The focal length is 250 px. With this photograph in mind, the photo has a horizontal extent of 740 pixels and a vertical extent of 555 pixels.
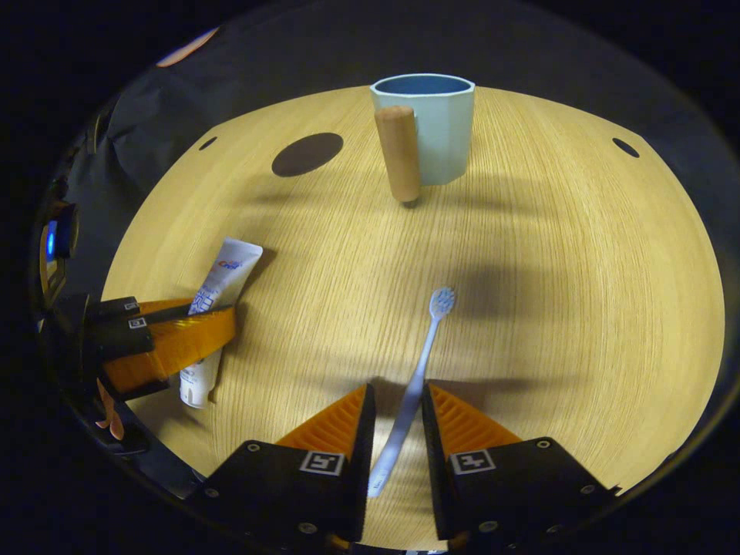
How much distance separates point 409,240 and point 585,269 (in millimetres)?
153

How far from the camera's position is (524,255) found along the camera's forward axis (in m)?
0.162

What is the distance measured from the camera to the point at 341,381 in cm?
15.6

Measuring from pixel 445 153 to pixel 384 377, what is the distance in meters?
0.191

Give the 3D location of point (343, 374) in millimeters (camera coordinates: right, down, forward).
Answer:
(-20, 75, 158)

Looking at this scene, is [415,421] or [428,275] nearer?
[415,421]

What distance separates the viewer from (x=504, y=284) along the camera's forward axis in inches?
6.22

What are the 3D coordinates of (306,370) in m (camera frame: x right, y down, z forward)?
(-0.048, 0.076, 0.164)

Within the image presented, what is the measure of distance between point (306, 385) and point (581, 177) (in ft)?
1.175

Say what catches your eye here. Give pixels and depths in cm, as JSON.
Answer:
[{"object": "tube", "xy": [219, 281], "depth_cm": 17.4}, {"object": "toothbrush handle", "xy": [402, 418], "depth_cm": 12.9}, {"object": "cup", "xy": [430, 127], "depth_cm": 13.5}]

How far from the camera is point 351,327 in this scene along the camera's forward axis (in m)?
0.170

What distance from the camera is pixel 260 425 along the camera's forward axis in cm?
15.2

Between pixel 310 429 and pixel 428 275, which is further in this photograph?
pixel 428 275

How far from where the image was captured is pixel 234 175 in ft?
0.971

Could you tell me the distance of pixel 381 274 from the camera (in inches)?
7.17

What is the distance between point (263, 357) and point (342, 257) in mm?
112

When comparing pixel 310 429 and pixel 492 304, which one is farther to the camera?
pixel 492 304

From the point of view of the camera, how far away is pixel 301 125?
32.5 cm
